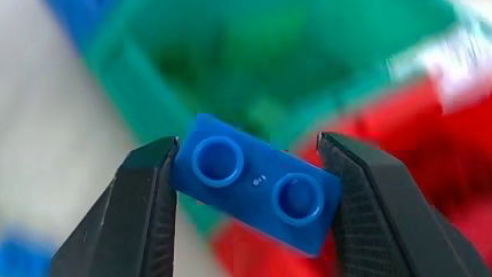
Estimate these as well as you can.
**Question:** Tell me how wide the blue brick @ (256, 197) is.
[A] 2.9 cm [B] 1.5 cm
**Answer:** B

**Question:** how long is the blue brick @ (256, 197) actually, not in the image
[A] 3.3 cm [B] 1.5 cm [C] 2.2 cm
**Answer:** A

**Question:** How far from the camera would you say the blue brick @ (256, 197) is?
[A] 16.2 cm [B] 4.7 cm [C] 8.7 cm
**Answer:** C

